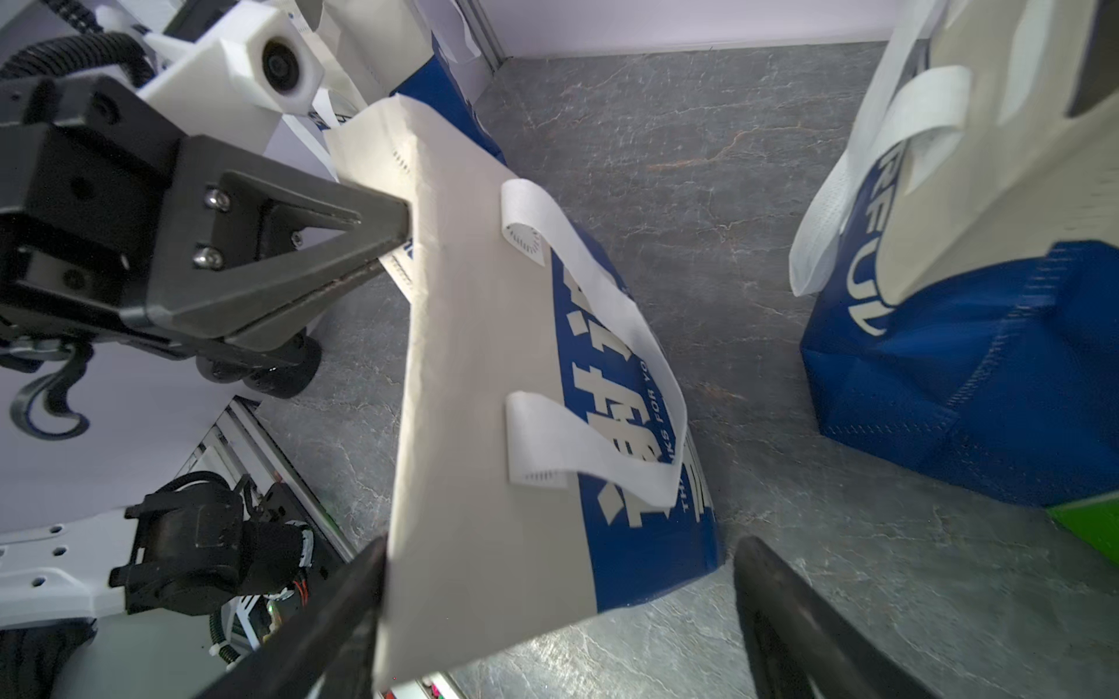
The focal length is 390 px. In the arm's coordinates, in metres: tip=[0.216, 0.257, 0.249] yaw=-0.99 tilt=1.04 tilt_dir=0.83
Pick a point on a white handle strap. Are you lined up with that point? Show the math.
White handle strap: pixel (553, 442)
Going straight down, the gripper lands at: (622, 569)
Error right in the image ≈ -0.009 m
Error up in the image ≈ 0.031 m
Image right, in the arm's axes = (cos(yaw), sin(yaw)) = (cos(-0.99), sin(-0.99)) = (0.549, -0.836)
Image up, in the arm's axes = (-sin(yaw), cos(yaw)) = (0.836, 0.549)
Move = error right × image right + error up × image up = -0.009 × (0.549, -0.836) + 0.031 × (0.836, 0.549) = (0.021, 0.025) m
Target = tip + move = (0.216, 0.257) + (0.021, 0.025) = (0.237, 0.282) m
Distance to move = √(0.021² + 0.025²) = 0.033 m
Lined up (within 0.02 m)? 0.033 ≥ 0.02, so no
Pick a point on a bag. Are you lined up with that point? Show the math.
Bag: pixel (961, 343)
Going straight down, the gripper lands at: (622, 569)
Error right in the image ≈ 0.142 m
Error up in the image ≈ 0.080 m
Image right, in the arm's axes = (cos(yaw), sin(yaw)) = (cos(-0.99), sin(-0.99)) = (0.549, -0.836)
Image up, in the arm's axes = (-sin(yaw), cos(yaw)) = (0.836, 0.549)
Move = error right × image right + error up × image up = 0.142 × (0.549, -0.836) + 0.080 × (0.836, 0.549) = (0.145, -0.075) m
Target = tip + move = (0.216, 0.257) + (0.145, -0.075) = (0.361, 0.182) m
Distance to move = √(0.145² + (-0.075)²) = 0.163 m
Lined up (within 0.02 m)? 0.163 ≥ 0.02, so no
